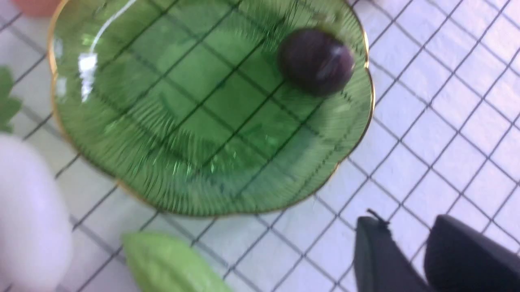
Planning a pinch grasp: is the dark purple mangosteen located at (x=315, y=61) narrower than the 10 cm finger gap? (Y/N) Y
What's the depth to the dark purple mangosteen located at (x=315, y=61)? Roughly 0.30 m
